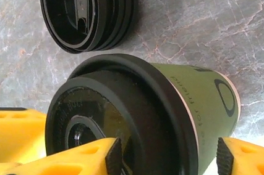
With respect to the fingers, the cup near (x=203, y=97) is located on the right.
